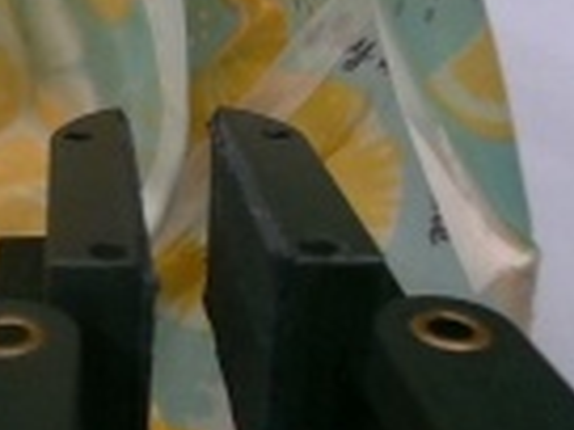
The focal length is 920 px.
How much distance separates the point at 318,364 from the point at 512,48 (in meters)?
0.16

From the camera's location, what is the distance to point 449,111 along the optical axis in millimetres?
167

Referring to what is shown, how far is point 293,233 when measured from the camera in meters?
0.08

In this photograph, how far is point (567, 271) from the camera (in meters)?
0.19

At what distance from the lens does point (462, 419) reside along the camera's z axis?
2.58 inches

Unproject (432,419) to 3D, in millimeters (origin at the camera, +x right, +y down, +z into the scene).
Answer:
(9, 13, 65)

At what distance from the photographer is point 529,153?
205mm

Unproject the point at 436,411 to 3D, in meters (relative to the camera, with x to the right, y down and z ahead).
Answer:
(0.009, 0.013, 0.066)

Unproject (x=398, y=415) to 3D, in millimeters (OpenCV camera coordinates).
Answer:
(7, 14, 70)

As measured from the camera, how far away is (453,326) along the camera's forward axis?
7.7 centimetres

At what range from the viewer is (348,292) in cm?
8.0

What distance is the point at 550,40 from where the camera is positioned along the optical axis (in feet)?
0.73

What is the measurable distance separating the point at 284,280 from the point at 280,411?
0.01 metres

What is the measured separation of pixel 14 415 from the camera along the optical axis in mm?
60
